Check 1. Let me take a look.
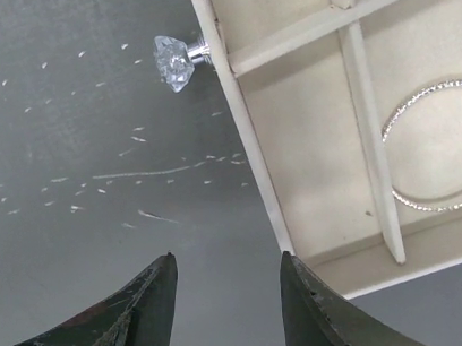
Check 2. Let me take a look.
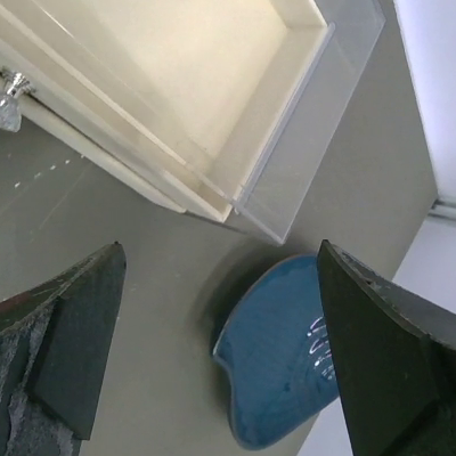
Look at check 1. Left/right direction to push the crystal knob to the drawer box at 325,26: right.
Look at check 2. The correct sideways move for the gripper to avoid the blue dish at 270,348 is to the left.
